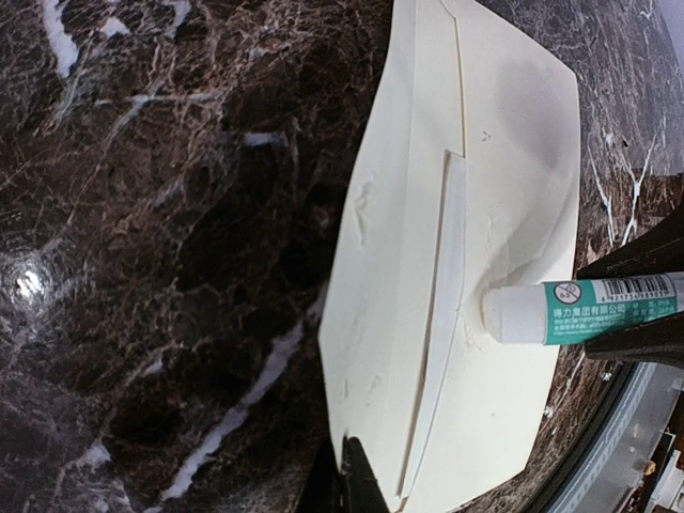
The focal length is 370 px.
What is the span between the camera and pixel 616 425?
238 millimetres

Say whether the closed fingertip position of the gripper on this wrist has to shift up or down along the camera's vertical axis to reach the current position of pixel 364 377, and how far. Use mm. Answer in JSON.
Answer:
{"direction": "up", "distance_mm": 18}

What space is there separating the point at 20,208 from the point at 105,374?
0.146 ft

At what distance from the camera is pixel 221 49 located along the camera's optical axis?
0.079 meters

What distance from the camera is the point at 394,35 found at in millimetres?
100

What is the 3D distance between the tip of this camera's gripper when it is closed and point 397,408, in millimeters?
28

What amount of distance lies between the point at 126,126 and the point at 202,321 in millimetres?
50

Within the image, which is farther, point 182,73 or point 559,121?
point 559,121

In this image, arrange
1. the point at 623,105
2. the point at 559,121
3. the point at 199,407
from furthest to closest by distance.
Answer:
1. the point at 623,105
2. the point at 559,121
3. the point at 199,407

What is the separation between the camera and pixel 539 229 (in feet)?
0.458

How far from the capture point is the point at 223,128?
82mm

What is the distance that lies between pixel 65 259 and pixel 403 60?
0.357ft

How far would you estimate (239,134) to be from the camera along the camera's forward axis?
84mm

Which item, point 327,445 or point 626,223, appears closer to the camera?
point 327,445

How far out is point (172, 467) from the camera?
0.084 m

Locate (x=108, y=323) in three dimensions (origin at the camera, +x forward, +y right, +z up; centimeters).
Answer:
(7.4, -5.3, -1.5)

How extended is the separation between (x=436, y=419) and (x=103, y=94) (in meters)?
0.144

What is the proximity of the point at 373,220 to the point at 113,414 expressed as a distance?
0.088 m

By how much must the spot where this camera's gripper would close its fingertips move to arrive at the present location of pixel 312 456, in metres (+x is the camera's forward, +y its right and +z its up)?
(0.011, -0.009, -0.008)

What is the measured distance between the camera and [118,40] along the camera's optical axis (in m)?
0.067

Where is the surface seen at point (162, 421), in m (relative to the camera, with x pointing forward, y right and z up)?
(0.082, -0.044, -0.042)

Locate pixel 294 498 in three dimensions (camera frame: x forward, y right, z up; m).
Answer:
(0.102, -0.012, -0.078)

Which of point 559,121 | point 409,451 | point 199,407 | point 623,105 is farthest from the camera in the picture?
point 623,105

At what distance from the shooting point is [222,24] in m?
0.078

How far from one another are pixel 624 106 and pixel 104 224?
0.307 meters

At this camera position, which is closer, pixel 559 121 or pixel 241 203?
pixel 241 203

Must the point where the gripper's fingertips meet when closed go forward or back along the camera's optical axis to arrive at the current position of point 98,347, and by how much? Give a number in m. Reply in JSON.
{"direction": "back", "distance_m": 0.019}
